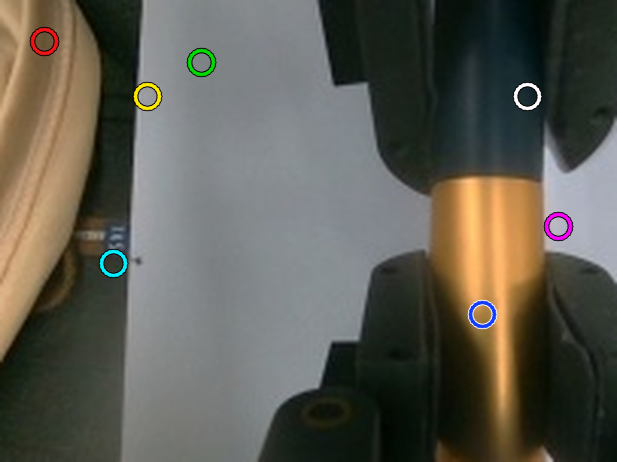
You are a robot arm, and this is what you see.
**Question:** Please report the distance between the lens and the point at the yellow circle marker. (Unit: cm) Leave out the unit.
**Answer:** 17.9

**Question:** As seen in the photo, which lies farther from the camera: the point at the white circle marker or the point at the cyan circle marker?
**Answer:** point at the cyan circle marker

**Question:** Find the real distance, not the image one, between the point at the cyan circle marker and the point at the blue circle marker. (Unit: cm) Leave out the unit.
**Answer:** 18.9

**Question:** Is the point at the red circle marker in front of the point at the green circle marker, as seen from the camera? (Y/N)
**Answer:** N.

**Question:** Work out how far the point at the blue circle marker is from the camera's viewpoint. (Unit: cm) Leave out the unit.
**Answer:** 7.9

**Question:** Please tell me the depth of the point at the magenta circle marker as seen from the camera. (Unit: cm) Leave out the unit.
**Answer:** 15.0

